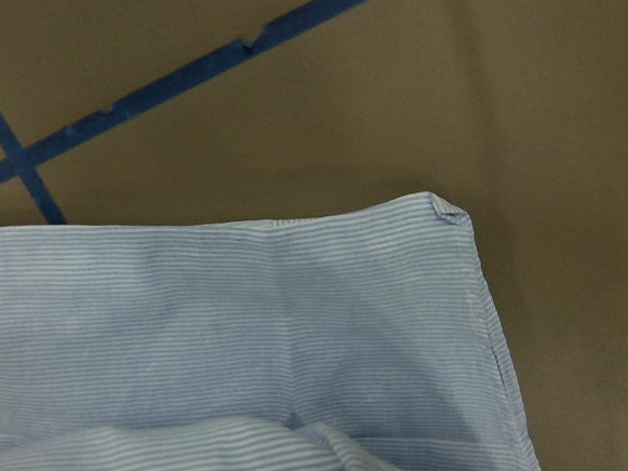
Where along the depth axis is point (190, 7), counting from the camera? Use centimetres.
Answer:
Seen from the camera, point (190, 7) lies at a depth of 21.1 centimetres.
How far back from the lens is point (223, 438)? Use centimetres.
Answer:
The camera sees point (223, 438) at a depth of 19.3 centimetres.
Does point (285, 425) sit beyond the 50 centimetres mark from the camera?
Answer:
no
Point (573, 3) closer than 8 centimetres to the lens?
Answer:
no
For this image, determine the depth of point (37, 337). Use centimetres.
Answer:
The depth of point (37, 337) is 25.1 centimetres.
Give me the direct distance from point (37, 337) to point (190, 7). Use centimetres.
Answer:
The Euclidean distance from point (37, 337) to point (190, 7) measures 17.7 centimetres.
